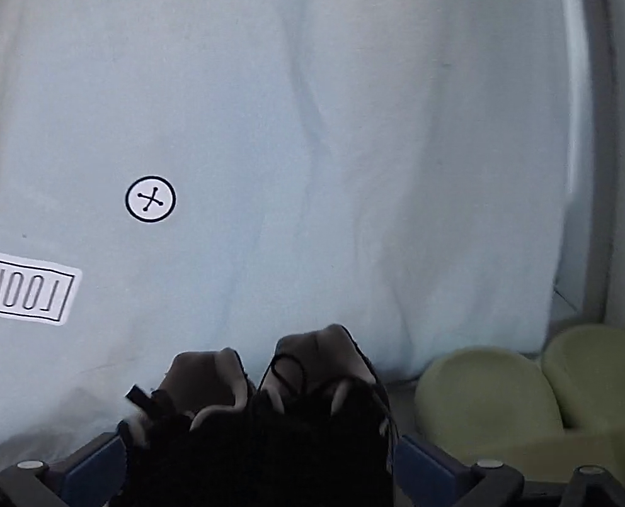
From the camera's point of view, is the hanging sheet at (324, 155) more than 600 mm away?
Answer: no
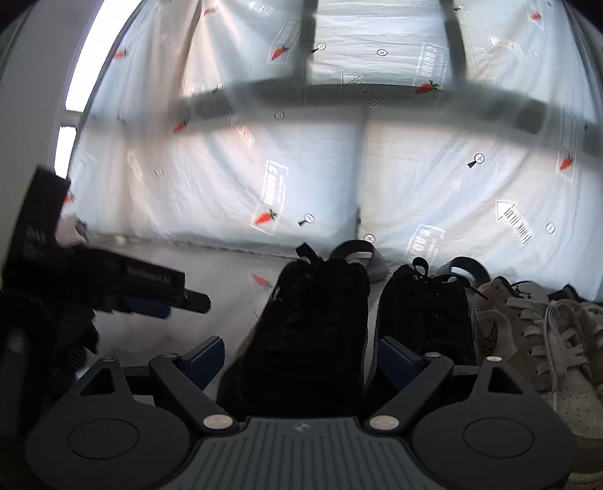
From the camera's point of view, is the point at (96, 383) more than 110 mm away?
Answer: no
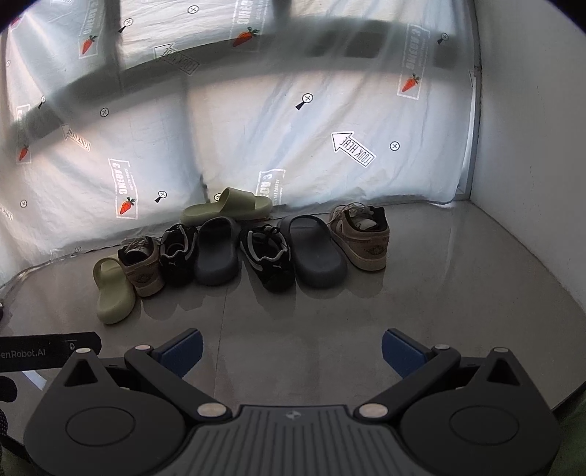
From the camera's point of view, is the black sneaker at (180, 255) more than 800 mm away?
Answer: no
